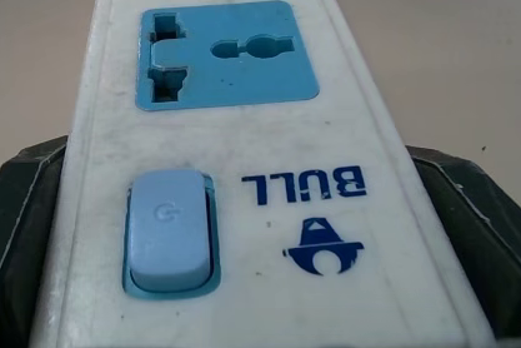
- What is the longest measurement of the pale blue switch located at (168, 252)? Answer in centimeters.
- 1.6 cm
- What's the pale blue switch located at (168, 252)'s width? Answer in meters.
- 0.010 m
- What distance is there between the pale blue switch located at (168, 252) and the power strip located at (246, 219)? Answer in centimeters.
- 1.2 cm
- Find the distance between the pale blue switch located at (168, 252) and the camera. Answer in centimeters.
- 6.3 cm
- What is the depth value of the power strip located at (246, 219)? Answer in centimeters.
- 6.8 cm
